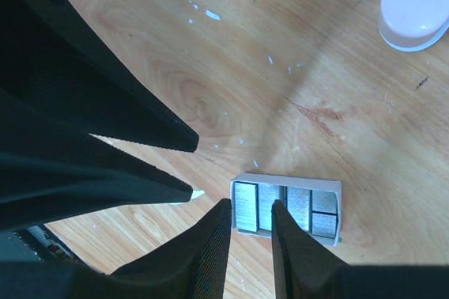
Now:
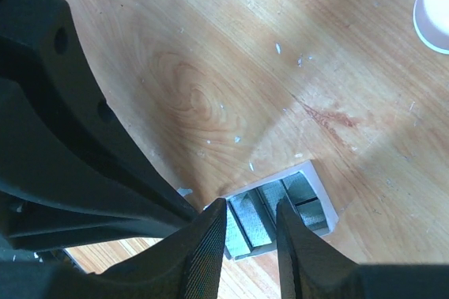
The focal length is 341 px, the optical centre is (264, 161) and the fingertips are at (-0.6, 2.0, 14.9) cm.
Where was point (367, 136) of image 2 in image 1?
[351, 126]
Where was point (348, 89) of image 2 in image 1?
[332, 88]
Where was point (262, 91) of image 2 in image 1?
[260, 97]
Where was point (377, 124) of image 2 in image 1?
[359, 115]
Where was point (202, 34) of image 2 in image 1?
[204, 53]
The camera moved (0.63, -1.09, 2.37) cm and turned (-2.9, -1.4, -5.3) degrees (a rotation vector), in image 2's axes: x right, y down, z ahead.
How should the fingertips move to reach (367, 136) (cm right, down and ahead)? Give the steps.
Same point in image 1: (351, 126)
Lens distortion: small
Corrected for the turn = (351, 126) rotated by (2.9, 1.4, 5.3) degrees = (364, 117)
Parallax in y = 117 - 136 = -19 px
Pixels from centre = 117 - 161 = -44 px
Depth = (focal length * move down - pixels from centre * move ahead) / parallax = (341 * (-1.09) - (-44) * 2.37) / (-19) = (-371.69 - (-104.28)) / (-19) = -267.41 / (-19) = 14.1 cm
Right of the camera = (x - centre x) * depth / focal length = (367 - 264) * 14.1 / 341 = 4.3 cm
Down from the camera = (y - centre y) * depth / focal length = (136 - 161) * 14.1 / 341 = -1.0 cm
From the fingertips = (right, down, depth) - fingertips = (4.3, -1.0, 14.1) - (-0.6, 2.0, 14.9) = (4.9, -3.0, -0.8) cm
Between the fingers? no
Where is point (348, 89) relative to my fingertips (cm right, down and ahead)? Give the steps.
Same point in image 1: (332, 88)
Lens distortion: small
Corrected for the turn = (332, 88) rotated by (2.9, 1.4, 5.3) degrees = (349, 76)
Parallax in y = 76 - 89 = -13 px
Pixels from centre = 76 - 161 = -85 px
Depth = (focal length * move down - pixels from centre * move ahead) / parallax = (341 * (-1.09) - (-85) * 2.37) / (-13) = (-371.69 - (-201.45)) / (-13) = -170.24 / (-13) = 13.1 cm
Right of the camera = (x - centre x) * depth / focal length = (348 - 264) * 13.1 / 341 = 3.2 cm
Down from the camera = (y - centre y) * depth / focal length = (89 - 161) * 13.1 / 341 = -2.8 cm
From the fingertips = (right, down, depth) - fingertips = (3.2, -2.8, 13.1) - (-0.6, 2.0, 14.9) = (3.8, -4.8, -1.8) cm
Between the fingers? no
